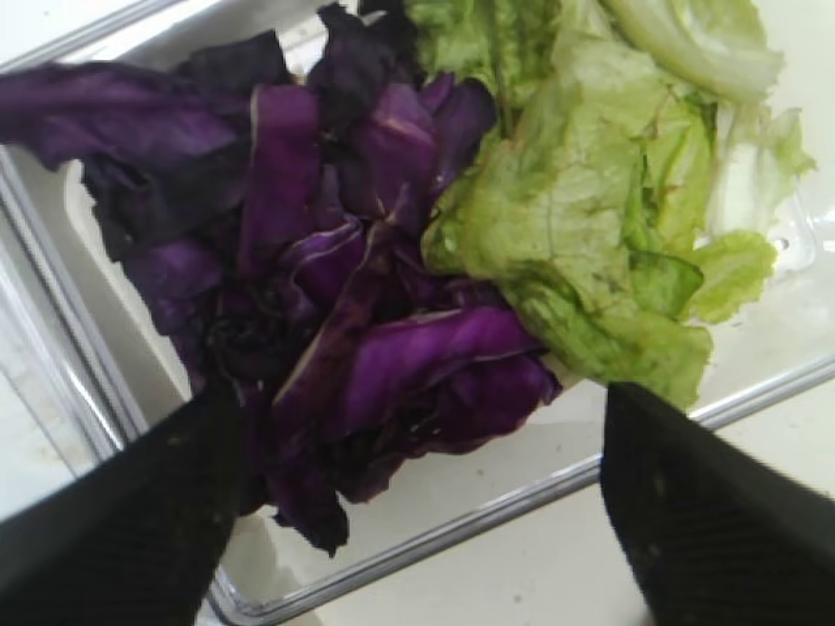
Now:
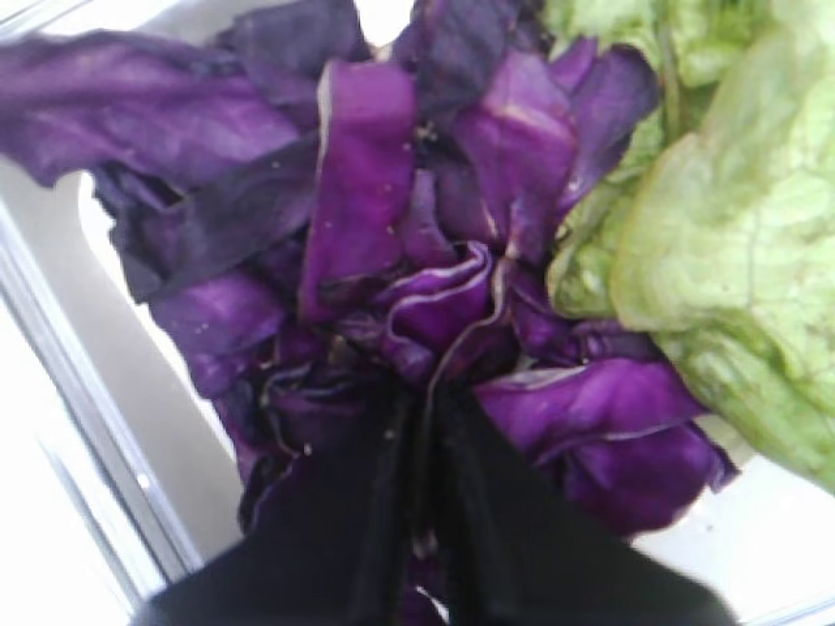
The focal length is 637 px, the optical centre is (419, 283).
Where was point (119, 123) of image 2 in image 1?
[106, 126]
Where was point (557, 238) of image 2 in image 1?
[431, 217]
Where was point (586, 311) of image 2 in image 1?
[448, 267]
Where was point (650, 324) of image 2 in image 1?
[488, 274]
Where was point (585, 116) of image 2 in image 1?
[446, 128]
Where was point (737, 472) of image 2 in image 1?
[562, 389]
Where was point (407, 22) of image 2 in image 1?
[319, 60]
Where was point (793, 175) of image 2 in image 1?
[572, 167]
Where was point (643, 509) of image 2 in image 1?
[495, 417]
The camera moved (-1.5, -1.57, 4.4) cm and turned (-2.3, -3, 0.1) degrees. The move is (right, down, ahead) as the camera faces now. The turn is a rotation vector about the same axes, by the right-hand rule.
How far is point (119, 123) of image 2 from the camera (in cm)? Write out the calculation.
Same point in image 1: (106, 126)
Lens distortion: small
With the camera's turn undone = (106, 126) rotated by (2.3, 3, -0.1) degrees = (143, 103)
Disparity in x = 143 - 119 = 24 px
Pixels from centre = 143 - 419 = -276 px
Depth = (focal length * move right - pixels from centre * move ahead) / disparity = (637 * (-1.5) - (-276) * 4.4) / 24 = (-955.5 - (-1214.4)) / 24 = 258.9 / 24 = 10.8 cm
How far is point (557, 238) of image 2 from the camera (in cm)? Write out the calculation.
Same point in image 1: (431, 217)
Lens distortion: small
With the camera's turn undone = (431, 217) rotated by (2.3, 3, -0.1) degrees = (464, 191)
Disparity in x = 464 - 557 = -93 px
Pixels from centre = 464 - 419 = 45 px
Depth = (focal length * move right - pixels from centre * move ahead) / disparity = (637 * (-1.5) - 45 * 4.4) / (-93) = (-955.5 - 198) / (-93) = -1153.5 / (-93) = 12.4 cm
